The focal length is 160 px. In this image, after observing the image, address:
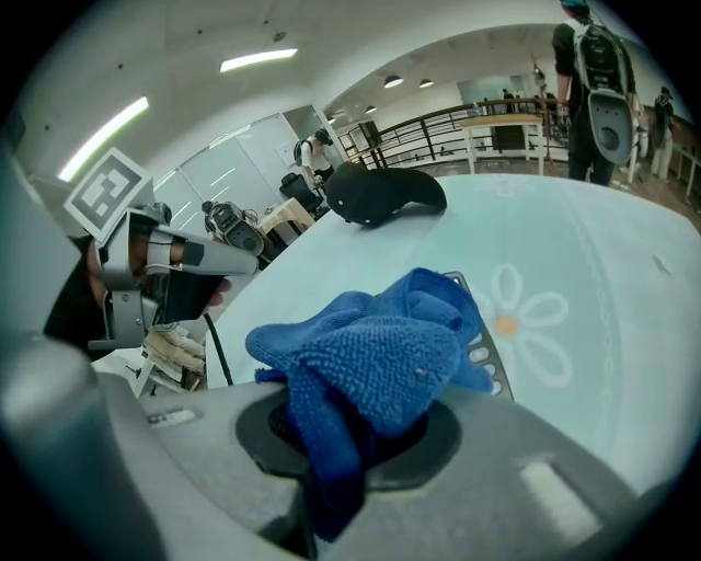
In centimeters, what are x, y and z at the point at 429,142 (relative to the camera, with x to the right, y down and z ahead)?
(139.2, -256.1, 233.8)

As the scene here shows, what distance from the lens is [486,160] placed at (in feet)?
6.161

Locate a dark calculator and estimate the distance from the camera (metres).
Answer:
(489, 365), 0.097 metres

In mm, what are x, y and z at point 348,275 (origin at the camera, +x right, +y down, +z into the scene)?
(-9, -12, 283)

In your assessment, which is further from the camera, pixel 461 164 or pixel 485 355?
pixel 461 164

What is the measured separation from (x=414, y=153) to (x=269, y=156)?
290.8 cm

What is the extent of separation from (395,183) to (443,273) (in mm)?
172

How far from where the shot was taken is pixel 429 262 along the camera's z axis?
8.63 inches

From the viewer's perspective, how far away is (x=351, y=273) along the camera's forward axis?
0.284 m

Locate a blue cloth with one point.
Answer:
(372, 352)

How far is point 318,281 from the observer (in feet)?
1.035

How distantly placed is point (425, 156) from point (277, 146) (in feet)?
9.527

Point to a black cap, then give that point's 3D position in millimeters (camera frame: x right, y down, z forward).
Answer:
(383,193), at (53, -159, 271)

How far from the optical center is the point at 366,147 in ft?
7.521

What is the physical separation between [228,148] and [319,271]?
11.037 feet

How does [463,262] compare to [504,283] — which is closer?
[504,283]

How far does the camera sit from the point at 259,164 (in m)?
2.316

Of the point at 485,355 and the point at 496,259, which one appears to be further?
the point at 496,259

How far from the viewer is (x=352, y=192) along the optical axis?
28.3 cm

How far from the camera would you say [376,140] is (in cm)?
228.6
